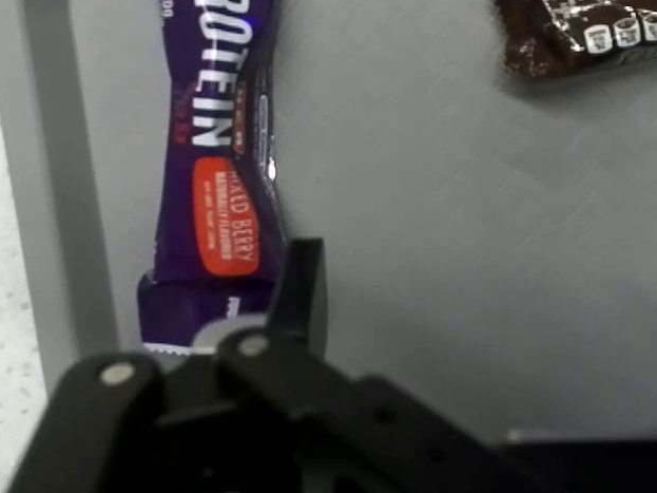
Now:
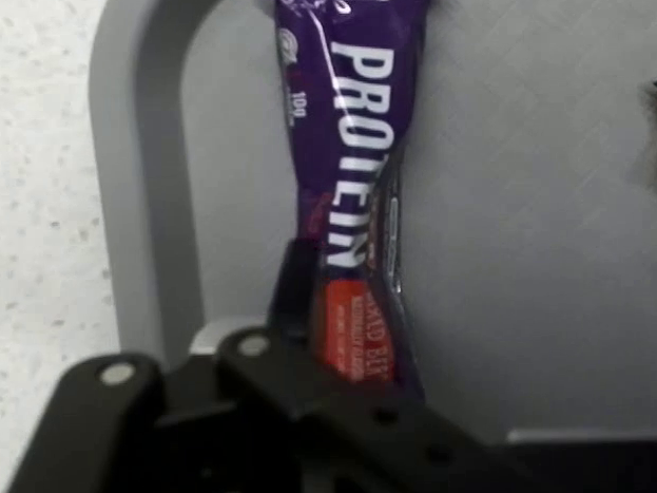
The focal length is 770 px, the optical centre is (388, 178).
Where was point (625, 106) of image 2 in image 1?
[470, 12]
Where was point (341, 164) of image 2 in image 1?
[203, 55]
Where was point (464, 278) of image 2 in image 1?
[332, 170]
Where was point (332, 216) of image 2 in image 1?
[195, 101]
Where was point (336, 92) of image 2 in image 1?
out of view
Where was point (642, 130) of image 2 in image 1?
[486, 34]
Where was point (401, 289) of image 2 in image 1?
[273, 178]
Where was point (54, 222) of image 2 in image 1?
out of view
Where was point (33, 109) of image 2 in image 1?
out of view
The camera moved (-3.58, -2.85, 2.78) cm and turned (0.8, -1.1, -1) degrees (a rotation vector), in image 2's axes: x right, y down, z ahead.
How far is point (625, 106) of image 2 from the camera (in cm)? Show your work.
Same point in image 1: (470, 12)
Lens distortion: small
With the camera's turn undone = (470, 12) rotated by (-0.8, 1.1, 1) degrees = (488, 24)
Shift in x = 488 - 625 = -137 px
Pixels from centre = 488 - 388 = 100 px
Depth = (focal length × move right - pixels from centre × move ahead) / shift = (770 × (-3.58) - 100 × 2.78) / (-137) = (-2756.6 - 278) / (-137) = -3034.6 / (-137) = 22.2 cm
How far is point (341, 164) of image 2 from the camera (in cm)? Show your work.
Same point in image 1: (203, 55)
Lens distortion: small
With the camera's turn undone = (203, 55) rotated by (-0.8, 1.1, 1) degrees = (221, 63)
Shift in x = 221 - 341 = -120 px
Pixels from centre = 221 - 388 = -167 px
Depth = (focal length × move right - pixels from centre × move ahead) / shift = (770 × (-3.58) - (-167) × 2.78) / (-120) = (-2756.6 - (-464.26)) / (-120) = -2292.34 / (-120) = 19.1 cm
